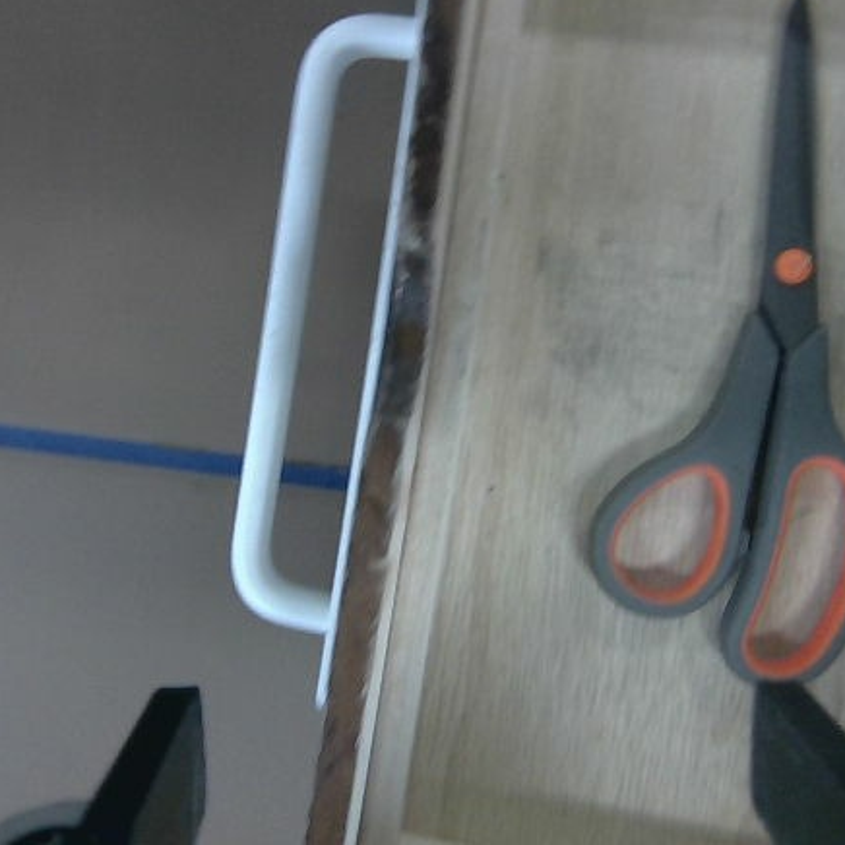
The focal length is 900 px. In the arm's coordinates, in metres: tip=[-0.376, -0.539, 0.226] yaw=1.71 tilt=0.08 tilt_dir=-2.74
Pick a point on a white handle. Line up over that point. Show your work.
White handle: at (355, 39)
Where the gripper would land: (451, 560)
Offset right in the image: about -0.025 m
Offset up in the image: about 0.147 m
Image right, in the arm's axes = (cos(yaw), sin(yaw)) = (cos(1.71), sin(1.71)) = (-0.139, 0.990)
Image up, in the arm's axes = (-sin(yaw), cos(yaw)) = (-0.990, -0.139)
Move = offset right * image right + offset up * image up = -0.025 * (-0.139, 0.990) + 0.147 * (-0.990, -0.139) = (-0.142, -0.045) m
New position = tip + move = (-0.376, -0.539) + (-0.142, -0.045) = (-0.518, -0.584) m
Length of the move = sqrt((-0.142)^2 + (-0.045)^2) = 0.149 m
Lined up before the move (within 0.02 m)? 0.149 >= 0.02, so no
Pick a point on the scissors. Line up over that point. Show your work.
Scissors: at (787, 497)
Where the gripper would land: (451, 560)
Offset right in the image: about 0.095 m
Offset up in the image: about 0.022 m
Image right, in the arm's axes = (cos(yaw), sin(yaw)) = (cos(1.71), sin(1.71)) = (-0.139, 0.990)
Image up, in the arm's axes = (-sin(yaw), cos(yaw)) = (-0.990, -0.139)
Move = offset right * image right + offset up * image up = 0.095 * (-0.139, 0.990) + 0.022 * (-0.990, -0.139) = (-0.035, 0.091) m
New position = tip + move = (-0.376, -0.539) + (-0.035, 0.091) = (-0.411, -0.448) m
Length of the move = sqrt((-0.035)^2 + 0.091^2) = 0.097 m
Lined up before the move (within 0.02 m)? 0.097 >= 0.02, so no
